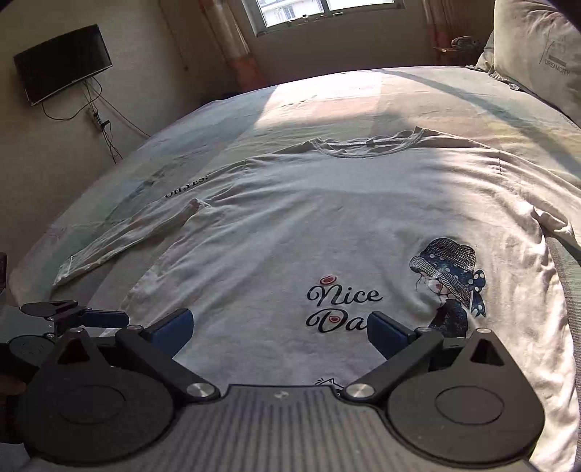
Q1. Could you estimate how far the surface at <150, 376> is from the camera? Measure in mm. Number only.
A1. 64

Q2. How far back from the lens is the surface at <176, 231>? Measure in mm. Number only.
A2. 390

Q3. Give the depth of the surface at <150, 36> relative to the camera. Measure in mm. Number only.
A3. 1674

